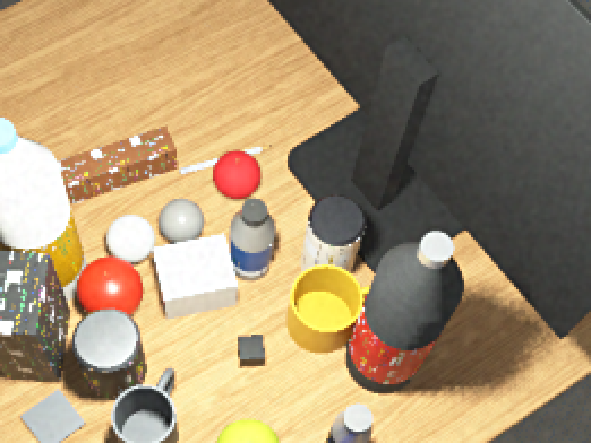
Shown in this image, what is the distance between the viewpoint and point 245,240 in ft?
3.57

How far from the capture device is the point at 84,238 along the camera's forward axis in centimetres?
118.7

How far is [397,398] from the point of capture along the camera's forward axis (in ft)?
3.68

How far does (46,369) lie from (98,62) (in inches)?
18.05

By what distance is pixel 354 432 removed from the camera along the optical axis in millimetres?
968

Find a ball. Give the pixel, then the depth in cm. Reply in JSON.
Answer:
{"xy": [130, 238], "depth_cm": 112.9}

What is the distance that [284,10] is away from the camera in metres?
1.22

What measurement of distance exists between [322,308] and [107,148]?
0.33 meters

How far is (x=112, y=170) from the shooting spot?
1.18 metres

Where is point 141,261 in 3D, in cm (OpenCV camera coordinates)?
(-18.8, 4.8, 115.7)

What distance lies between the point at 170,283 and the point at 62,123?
303 millimetres

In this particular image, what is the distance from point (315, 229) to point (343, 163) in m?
0.20

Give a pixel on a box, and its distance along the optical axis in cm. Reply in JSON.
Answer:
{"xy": [23, 315], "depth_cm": 96.4}

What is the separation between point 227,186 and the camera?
3.901 feet

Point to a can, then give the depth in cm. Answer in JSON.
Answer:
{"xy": [333, 233], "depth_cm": 107.9}

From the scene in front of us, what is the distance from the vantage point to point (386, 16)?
102.9cm

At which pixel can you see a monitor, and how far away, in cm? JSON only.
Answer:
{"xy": [458, 64], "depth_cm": 96.1}

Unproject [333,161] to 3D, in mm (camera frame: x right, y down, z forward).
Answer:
(50, -77, 1255)
